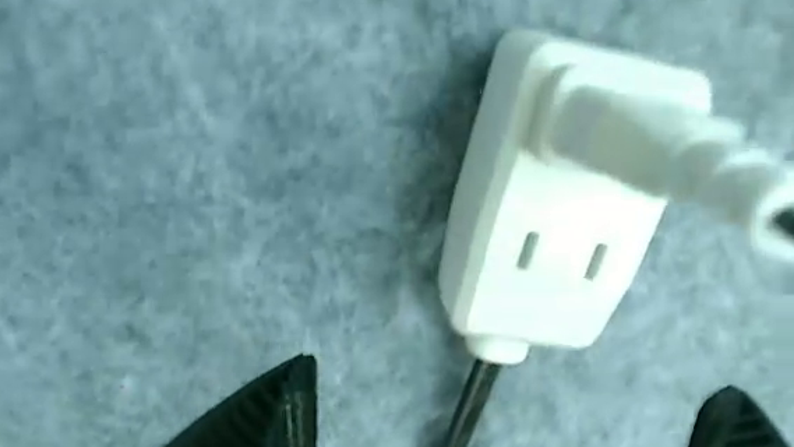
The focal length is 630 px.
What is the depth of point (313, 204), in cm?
11.7
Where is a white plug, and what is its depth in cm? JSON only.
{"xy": [590, 134], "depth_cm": 8.6}
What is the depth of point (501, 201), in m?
0.099
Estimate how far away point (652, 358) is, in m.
0.133
